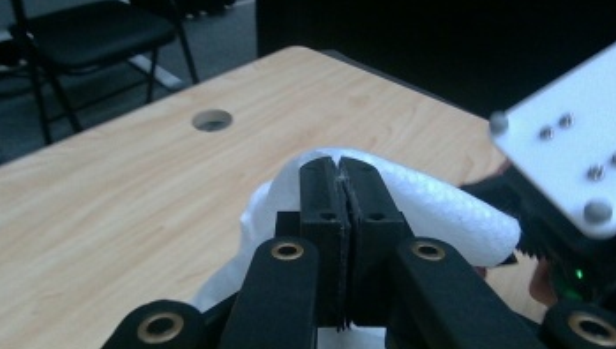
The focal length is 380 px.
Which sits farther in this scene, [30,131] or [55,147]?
[30,131]

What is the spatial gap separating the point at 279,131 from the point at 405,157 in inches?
5.86

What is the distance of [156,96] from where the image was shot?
5.124ft

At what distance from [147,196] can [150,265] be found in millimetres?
83

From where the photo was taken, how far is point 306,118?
0.48 m

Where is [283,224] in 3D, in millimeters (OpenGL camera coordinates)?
(-6, -11, -86)

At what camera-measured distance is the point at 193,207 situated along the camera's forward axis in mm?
360

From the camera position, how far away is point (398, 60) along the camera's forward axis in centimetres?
106.2

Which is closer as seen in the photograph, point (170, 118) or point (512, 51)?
point (170, 118)

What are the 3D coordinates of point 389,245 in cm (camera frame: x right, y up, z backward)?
(1.6, -1.4, -7.7)

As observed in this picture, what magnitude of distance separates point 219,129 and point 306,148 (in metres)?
0.11

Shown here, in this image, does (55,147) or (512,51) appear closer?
(55,147)

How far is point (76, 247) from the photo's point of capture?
1.040ft

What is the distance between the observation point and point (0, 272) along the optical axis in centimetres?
29.6

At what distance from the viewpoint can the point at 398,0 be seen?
1.01 meters

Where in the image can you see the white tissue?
[436,205]

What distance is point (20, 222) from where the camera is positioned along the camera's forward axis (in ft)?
1.10

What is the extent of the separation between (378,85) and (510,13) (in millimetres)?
450
